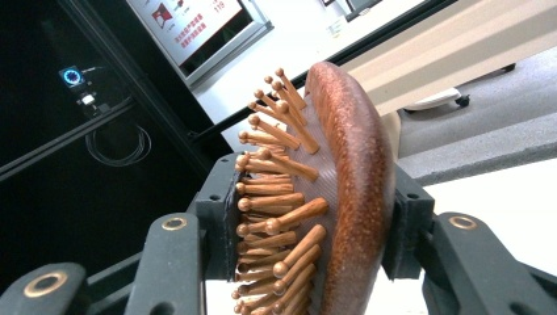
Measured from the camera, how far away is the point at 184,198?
1.460 m

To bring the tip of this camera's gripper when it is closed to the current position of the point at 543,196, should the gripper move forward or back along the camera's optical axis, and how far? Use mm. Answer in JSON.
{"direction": "forward", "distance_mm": 143}

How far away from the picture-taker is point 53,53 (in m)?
1.178

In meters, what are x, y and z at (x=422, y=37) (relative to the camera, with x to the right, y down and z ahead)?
(0.542, -0.450, 1.064)

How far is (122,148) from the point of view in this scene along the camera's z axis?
1335 millimetres

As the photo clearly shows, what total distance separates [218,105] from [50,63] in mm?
730

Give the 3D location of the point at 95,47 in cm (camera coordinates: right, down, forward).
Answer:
(-82.1, -49.3, 127.4)

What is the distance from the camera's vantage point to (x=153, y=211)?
4.427 feet

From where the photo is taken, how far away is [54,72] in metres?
1.168

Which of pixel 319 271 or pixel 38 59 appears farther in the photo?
pixel 38 59

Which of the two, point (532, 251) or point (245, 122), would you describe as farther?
point (245, 122)

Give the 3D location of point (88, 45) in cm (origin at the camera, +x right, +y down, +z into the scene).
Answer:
(-85.3, -50.6, 127.7)

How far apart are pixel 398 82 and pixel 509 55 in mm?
369

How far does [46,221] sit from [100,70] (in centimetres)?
67.0

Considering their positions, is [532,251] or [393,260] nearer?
[393,260]

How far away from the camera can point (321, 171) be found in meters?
0.090

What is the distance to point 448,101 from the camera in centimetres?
160.3

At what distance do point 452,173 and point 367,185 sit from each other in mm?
1345

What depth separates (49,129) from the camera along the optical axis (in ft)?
3.677

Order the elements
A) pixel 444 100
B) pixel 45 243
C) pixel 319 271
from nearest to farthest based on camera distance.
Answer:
pixel 319 271 < pixel 45 243 < pixel 444 100

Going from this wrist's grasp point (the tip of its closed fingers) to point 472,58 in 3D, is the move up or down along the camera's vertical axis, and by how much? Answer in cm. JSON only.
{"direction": "up", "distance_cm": 37.5}

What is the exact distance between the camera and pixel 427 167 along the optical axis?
132.3cm

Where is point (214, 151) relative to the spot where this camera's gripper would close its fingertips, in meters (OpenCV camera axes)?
(-0.332, -0.036, 1.354)

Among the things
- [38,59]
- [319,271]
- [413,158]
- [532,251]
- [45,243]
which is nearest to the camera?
[319,271]

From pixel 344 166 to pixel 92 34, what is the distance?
151.9cm

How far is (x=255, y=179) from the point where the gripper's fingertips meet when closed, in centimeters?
1.9
